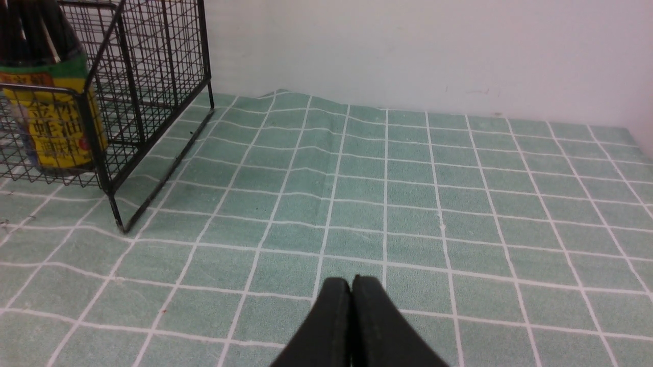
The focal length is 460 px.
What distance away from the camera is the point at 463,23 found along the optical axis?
52.3 centimetres

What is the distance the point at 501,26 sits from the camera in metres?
0.521

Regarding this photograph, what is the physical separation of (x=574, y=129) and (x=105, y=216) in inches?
20.56

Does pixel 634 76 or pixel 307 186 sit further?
pixel 634 76

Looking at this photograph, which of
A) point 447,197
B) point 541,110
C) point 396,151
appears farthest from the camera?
point 541,110

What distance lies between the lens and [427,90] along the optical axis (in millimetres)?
575

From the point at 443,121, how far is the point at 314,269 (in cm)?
30.2

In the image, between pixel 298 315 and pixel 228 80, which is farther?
pixel 228 80

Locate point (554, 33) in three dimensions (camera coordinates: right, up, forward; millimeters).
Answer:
(244, 177, 521)

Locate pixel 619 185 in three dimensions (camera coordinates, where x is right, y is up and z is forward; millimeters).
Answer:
(283, 7, 465)

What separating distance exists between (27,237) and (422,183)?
34.1 centimetres

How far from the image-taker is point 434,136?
53.5cm

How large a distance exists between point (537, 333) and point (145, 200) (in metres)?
0.329

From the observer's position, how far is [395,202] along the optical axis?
42.5 cm

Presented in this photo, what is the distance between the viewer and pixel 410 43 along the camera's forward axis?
1.775 feet

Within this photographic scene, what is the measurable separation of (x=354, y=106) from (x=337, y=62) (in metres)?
0.058

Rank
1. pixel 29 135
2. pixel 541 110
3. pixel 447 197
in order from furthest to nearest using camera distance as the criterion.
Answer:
pixel 541 110 → pixel 447 197 → pixel 29 135

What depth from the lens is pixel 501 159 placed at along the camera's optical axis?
1.636ft

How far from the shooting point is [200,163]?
0.462m

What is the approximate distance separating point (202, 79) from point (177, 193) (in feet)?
0.565

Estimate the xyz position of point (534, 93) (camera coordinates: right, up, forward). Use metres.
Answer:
(0.240, 0.120, 0.565)

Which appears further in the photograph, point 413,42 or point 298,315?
point 413,42

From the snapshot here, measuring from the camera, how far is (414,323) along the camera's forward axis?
1.024 ft
